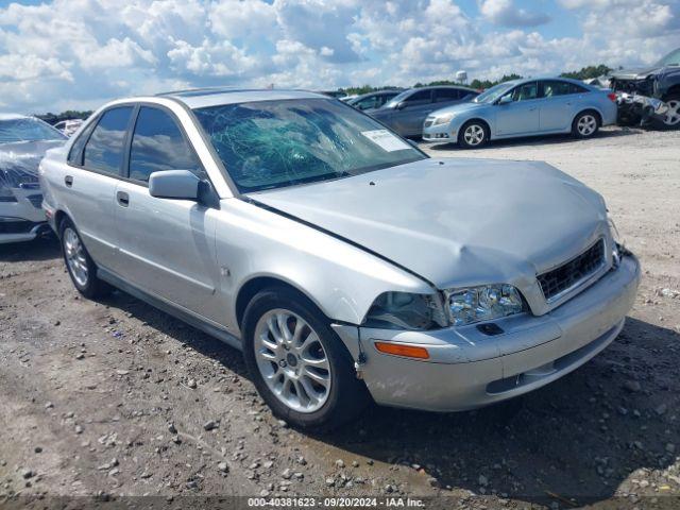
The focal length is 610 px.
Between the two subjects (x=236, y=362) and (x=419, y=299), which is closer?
(x=419, y=299)

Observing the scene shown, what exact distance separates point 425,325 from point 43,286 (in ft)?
15.8

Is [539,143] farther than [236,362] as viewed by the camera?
Yes

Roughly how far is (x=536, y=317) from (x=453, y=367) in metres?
0.47

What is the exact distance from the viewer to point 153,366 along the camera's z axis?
4.09 meters

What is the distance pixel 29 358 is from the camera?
4.39m

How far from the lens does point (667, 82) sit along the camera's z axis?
518 inches

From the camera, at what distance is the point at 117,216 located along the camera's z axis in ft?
14.1

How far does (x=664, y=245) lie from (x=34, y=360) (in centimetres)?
526

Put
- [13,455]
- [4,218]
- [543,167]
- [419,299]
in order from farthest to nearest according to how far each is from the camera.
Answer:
[4,218] > [543,167] > [13,455] > [419,299]

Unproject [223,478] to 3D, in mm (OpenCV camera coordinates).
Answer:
(-547, 1052, 2879)

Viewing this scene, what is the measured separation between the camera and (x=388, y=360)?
8.68ft

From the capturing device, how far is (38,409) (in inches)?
143

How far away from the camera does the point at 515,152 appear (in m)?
13.3

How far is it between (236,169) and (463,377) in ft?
5.87

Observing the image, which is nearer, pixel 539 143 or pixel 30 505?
pixel 30 505

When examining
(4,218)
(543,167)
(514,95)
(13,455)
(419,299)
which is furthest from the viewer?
(514,95)

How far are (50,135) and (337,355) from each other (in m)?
7.39

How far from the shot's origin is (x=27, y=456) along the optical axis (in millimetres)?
3162

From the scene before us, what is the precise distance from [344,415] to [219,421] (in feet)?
2.67

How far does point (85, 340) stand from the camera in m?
4.63

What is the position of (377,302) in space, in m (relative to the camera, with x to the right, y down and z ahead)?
(0.16, 0.20, 2.64)

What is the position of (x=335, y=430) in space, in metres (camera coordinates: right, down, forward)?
(-0.02, 0.90, 3.14)
